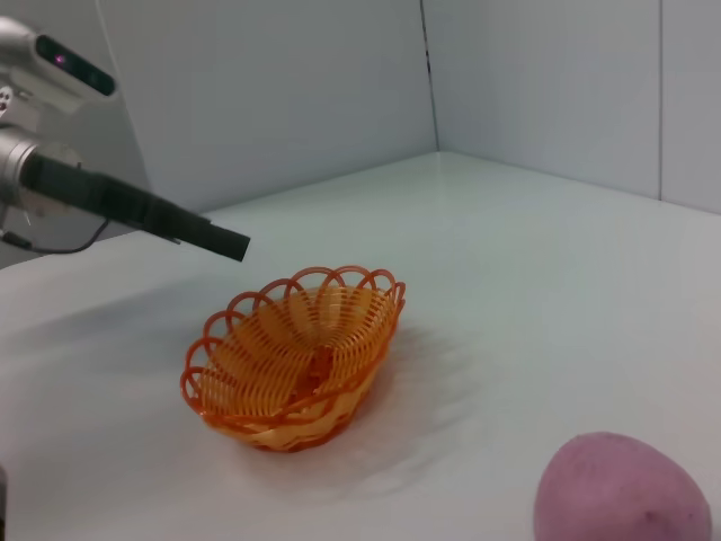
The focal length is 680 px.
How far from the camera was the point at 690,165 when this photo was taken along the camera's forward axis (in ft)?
1.947

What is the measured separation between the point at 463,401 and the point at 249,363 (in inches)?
5.14

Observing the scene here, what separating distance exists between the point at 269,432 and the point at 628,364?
0.207 metres

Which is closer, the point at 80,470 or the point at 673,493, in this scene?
the point at 673,493

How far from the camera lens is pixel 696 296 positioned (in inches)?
17.88

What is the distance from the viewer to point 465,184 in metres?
0.797

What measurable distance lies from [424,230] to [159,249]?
29.5 cm

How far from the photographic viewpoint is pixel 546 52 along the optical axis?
0.715 metres

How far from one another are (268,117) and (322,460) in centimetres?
60.2

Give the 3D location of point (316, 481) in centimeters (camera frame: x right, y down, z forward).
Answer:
(-2.6, 10.4, 33.9)

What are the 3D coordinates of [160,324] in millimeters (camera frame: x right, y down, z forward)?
(-168, 42, 555)

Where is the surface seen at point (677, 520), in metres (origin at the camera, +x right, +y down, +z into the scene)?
(0.104, 0.084, 0.232)

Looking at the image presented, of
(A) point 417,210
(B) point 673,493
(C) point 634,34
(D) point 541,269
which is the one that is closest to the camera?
(B) point 673,493

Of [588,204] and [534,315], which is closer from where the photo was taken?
[534,315]

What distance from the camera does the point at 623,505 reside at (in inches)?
9.16

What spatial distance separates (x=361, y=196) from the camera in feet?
2.701

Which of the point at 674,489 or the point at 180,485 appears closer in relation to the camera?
the point at 674,489

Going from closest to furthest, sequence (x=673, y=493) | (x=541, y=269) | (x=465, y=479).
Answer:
(x=673, y=493) < (x=465, y=479) < (x=541, y=269)

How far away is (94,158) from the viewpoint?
82.8 cm

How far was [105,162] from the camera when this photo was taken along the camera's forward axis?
32.67 inches

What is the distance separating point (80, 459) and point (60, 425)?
5.0cm

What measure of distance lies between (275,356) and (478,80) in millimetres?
541

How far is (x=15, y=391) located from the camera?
0.482 meters
